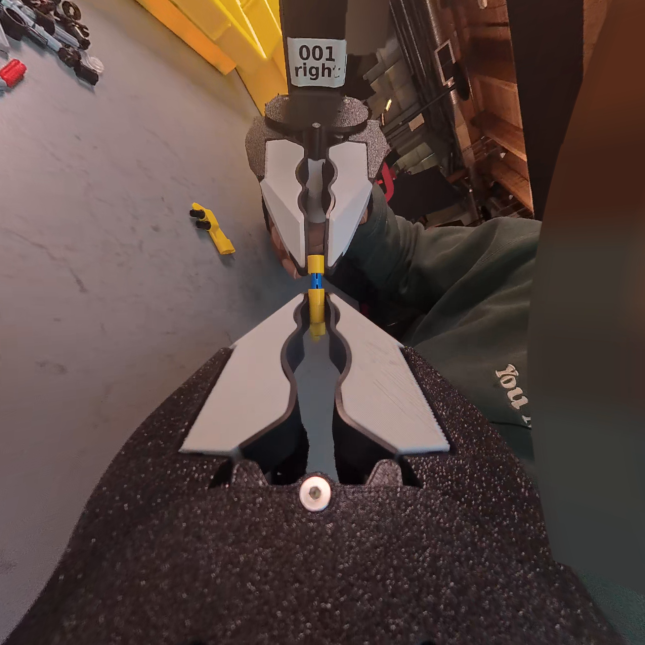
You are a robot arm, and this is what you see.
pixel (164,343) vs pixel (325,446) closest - pixel (164,343)
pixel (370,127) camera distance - 18.9 cm
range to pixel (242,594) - 4.0 cm
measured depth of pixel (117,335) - 11.2 cm
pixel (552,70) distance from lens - 286.6 cm
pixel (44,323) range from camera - 9.4 cm
